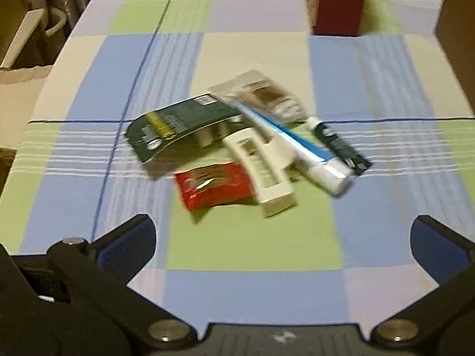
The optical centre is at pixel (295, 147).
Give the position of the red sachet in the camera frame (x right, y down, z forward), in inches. (-2.3, 2.2, 13.2)
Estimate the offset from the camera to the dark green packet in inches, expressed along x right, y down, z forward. (-4.1, 0.1, 14.8)
